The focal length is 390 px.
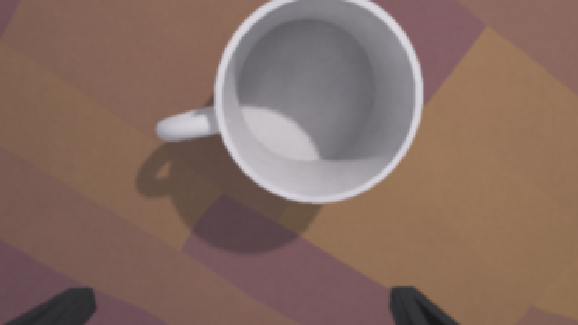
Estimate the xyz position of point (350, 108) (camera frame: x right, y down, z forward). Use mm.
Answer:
(39, -33, 247)

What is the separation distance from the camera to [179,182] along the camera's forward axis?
0.259 metres

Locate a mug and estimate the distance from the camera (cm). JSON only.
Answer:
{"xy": [312, 97], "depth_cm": 24.5}

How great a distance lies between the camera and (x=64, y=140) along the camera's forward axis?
252mm

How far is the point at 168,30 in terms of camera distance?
0.783 ft

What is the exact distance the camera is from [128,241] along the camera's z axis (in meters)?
0.268

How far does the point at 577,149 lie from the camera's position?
260mm

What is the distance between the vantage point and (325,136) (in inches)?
9.86

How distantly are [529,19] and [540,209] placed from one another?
0.419 ft

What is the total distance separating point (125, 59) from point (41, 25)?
0.157ft

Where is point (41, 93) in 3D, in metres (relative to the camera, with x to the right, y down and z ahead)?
(-0.148, -0.040, 0.245)

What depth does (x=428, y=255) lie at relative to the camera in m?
0.276

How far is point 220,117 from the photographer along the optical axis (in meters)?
0.172
